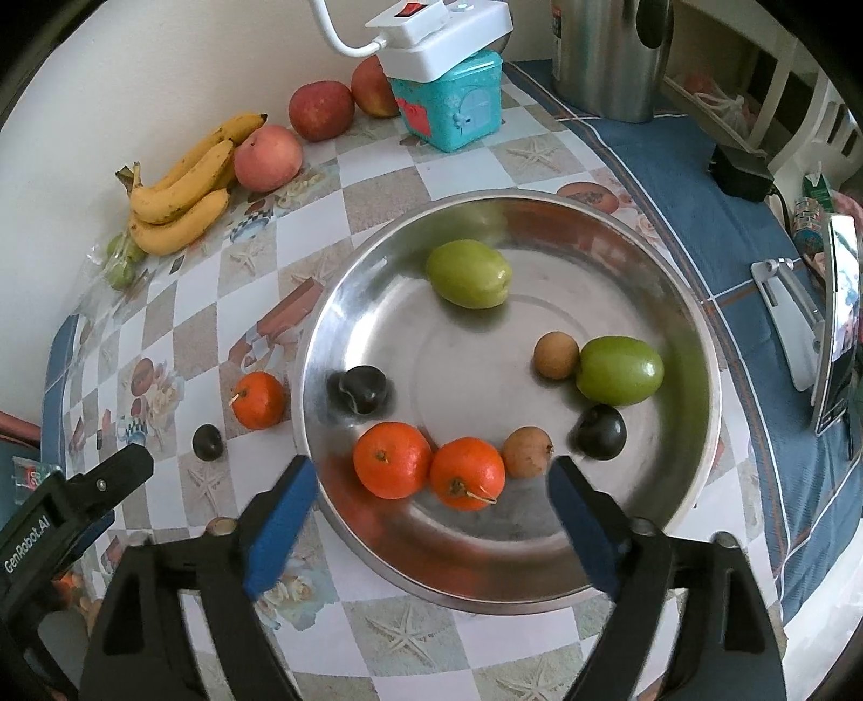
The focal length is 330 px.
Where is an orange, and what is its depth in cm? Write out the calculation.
Position in the image: (391, 456)
Edge pixels: (353, 460), (431, 460)
Size in the image = 431 - 353 = 78 px
Real size ≈ 3.8 cm
Distance = focal length × real size / size in the image = 330 × 3.8 / 78 = 16.1 cm
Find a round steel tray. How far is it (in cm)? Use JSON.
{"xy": [586, 278], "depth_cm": 18.5}
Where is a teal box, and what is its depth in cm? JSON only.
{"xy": [453, 110], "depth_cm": 19.8}
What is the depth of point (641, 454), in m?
0.153
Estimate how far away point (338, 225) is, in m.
0.235
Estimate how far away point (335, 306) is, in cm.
18.4
